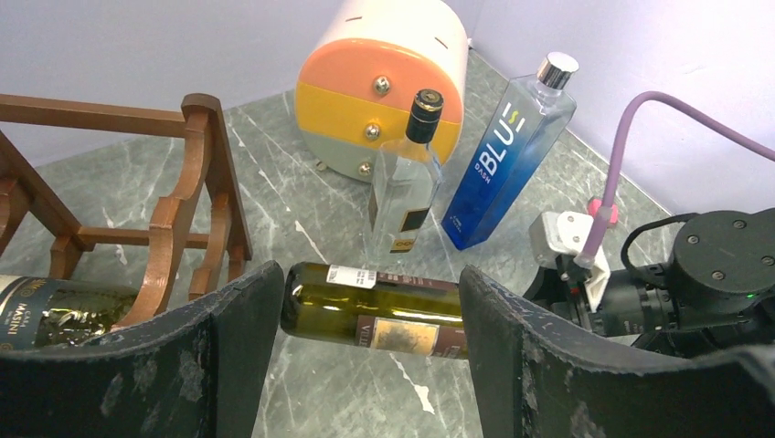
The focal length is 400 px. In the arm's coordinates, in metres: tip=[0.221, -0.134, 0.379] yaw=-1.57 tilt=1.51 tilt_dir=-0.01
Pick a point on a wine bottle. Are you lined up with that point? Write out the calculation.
Wine bottle: at (55, 310)
Where the gripper would land if lowered vertically: (323, 424)
Offset right in the picture ≈ -0.216 m
Offset up in the picture ≈ 0.043 m
Picture right, in the arm's axes = (cos(yaw), sin(yaw)) = (cos(-1.57), sin(-1.57)) = (0.001, -1.000)
Picture up, in the arm's axes = (-sin(yaw), cos(yaw)) = (1.000, 0.001)
Move = offset right * picture right + offset up * picture up = -0.216 * (0.001, -1.000) + 0.043 * (1.000, 0.001) = (0.043, 0.216) m
Goal = tip + move = (0.221, -0.134) + (0.043, 0.216) = (0.264, 0.082) m
Length of the move = sqrt(0.043^2 + 0.216^2) = 0.220 m
Lined up (within 0.02 m)? 0.220 >= 0.02, so no
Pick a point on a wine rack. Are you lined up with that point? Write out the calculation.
Wine rack: at (195, 125)
Where the gripper would land if lowered vertically: (323, 424)
Offset right in the picture ≈ -0.136 m
Offset up in the picture ≈ 0.180 m
Picture right, in the arm's axes = (cos(yaw), sin(yaw)) = (cos(-1.57), sin(-1.57)) = (0.001, -1.000)
Picture up, in the arm's axes = (-sin(yaw), cos(yaw)) = (1.000, 0.001)
Move = offset right * picture right + offset up * picture up = -0.136 * (0.001, -1.000) + 0.180 * (1.000, 0.001) = (0.180, 0.136) m
Goal = tip + move = (0.221, -0.134) + (0.180, 0.136) = (0.401, 0.002) m
Length of the move = sqrt(0.180^2 + 0.136^2) = 0.226 m
Lined up (within 0.02 m)? 0.226 >= 0.02, so no
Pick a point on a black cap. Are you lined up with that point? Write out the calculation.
Black cap: at (429, 100)
Where the gripper would land if lowered vertically: (323, 424)
Offset right in the picture ≈ 0.061 m
Offset up in the picture ≈ 0.233 m
Picture right, in the arm's axes = (cos(yaw), sin(yaw)) = (cos(-1.57), sin(-1.57)) = (0.001, -1.000)
Picture up, in the arm's axes = (-sin(yaw), cos(yaw)) = (1.000, 0.001)
Move = offset right * picture right + offset up * picture up = 0.061 * (0.001, -1.000) + 0.233 * (1.000, 0.001) = (0.233, -0.061) m
Goal = tip + move = (0.221, -0.134) + (0.233, -0.061) = (0.454, -0.195) m
Length of the move = sqrt(0.233^2 + (-0.061)^2) = 0.241 m
Lined up (within 0.02 m)? 0.241 >= 0.02, so no
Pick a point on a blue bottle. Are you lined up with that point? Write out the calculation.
Blue bottle: at (536, 107)
Where the gripper would land if lowered vertically: (323, 424)
Offset right in the picture ≈ 0.176 m
Offset up in the picture ≈ 0.255 m
Picture right, in the arm's axes = (cos(yaw), sin(yaw)) = (cos(-1.57), sin(-1.57)) = (0.001, -1.000)
Picture up, in the arm's axes = (-sin(yaw), cos(yaw)) = (1.000, 0.001)
Move = offset right * picture right + offset up * picture up = 0.176 * (0.001, -1.000) + 0.255 * (1.000, 0.001) = (0.255, -0.176) m
Goal = tip + move = (0.221, -0.134) + (0.255, -0.176) = (0.476, -0.310) m
Length of the move = sqrt(0.255^2 + (-0.176)^2) = 0.310 m
Lined up (within 0.02 m)? 0.310 >= 0.02, so no
